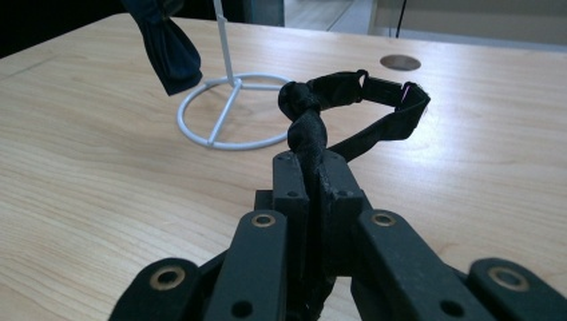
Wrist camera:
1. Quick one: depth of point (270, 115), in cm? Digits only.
28.9
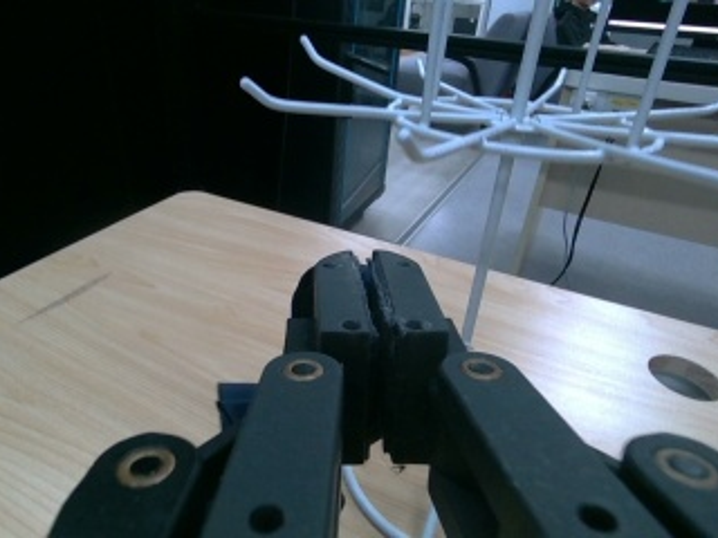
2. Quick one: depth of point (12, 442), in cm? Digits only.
27.5
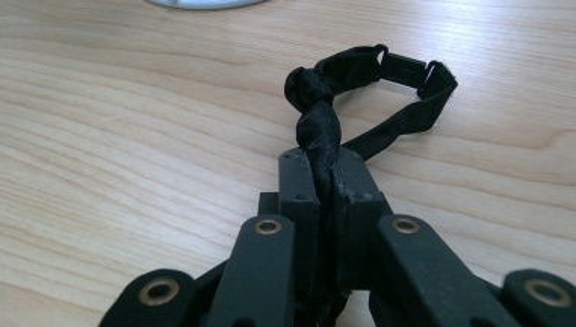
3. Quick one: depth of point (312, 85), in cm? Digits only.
10.3
